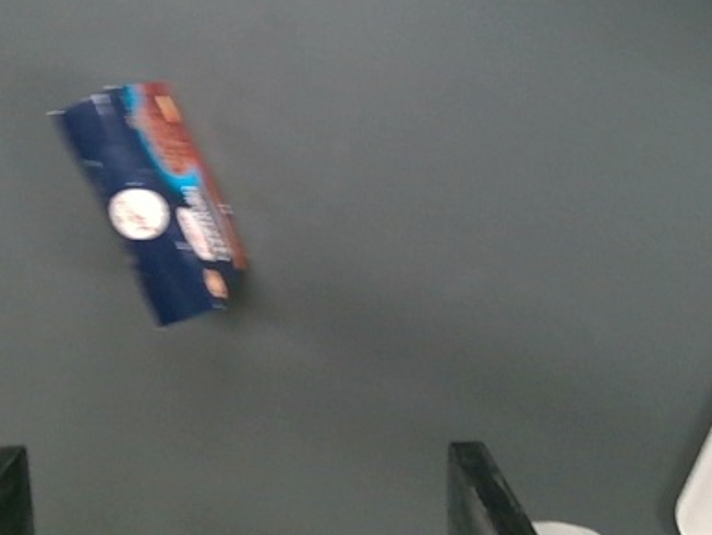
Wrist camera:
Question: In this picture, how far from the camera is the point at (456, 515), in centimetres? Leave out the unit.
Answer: 14.7

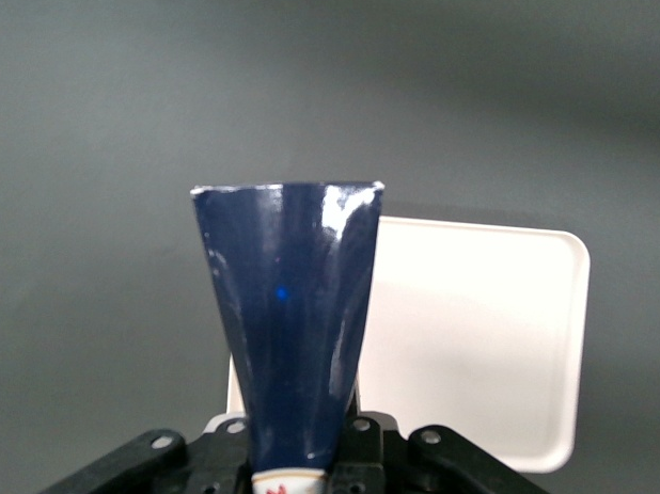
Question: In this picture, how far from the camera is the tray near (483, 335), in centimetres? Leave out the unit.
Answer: 42.6

